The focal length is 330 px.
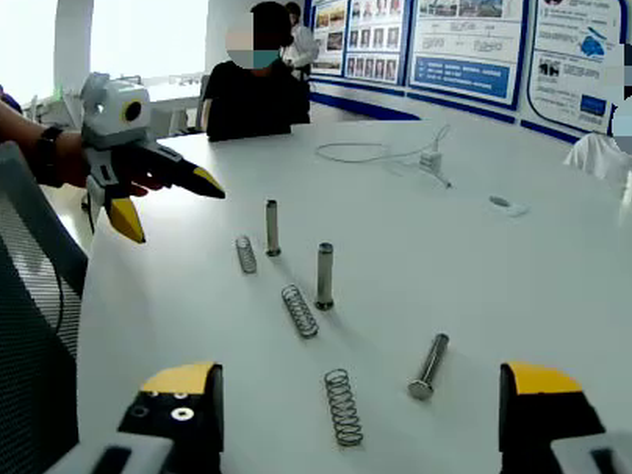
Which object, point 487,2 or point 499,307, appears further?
point 487,2

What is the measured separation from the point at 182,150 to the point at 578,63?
86.86 inches

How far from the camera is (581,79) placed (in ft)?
4.489

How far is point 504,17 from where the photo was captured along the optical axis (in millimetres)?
1685

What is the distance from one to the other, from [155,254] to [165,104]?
1999mm

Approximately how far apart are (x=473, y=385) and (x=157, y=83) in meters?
4.531

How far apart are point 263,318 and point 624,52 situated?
2.257m

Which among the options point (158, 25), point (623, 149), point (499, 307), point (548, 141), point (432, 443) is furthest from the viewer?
point (158, 25)

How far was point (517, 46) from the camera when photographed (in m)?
1.695

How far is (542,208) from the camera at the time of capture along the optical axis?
477 mm

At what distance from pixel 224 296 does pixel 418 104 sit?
294.2cm

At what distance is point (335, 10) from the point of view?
11.332 feet

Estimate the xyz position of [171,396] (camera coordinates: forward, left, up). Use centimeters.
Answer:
(11.8, 6.3, -6.7)

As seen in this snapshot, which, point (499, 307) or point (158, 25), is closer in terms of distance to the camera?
point (499, 307)

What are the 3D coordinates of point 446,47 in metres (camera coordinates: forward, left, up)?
(2.250, -1.049, 1.577)

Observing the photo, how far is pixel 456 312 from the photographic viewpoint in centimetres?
26.6

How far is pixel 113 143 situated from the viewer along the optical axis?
27.4 cm

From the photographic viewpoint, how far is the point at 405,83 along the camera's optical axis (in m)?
2.800

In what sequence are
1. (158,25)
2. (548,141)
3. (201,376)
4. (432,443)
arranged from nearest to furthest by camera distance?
(201,376)
(432,443)
(548,141)
(158,25)

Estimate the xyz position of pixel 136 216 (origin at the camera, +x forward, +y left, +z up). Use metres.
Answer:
(0.252, 0.154, 0.014)

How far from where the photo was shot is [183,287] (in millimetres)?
291

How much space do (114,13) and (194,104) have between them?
2.790 metres

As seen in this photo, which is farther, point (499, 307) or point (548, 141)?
point (548, 141)
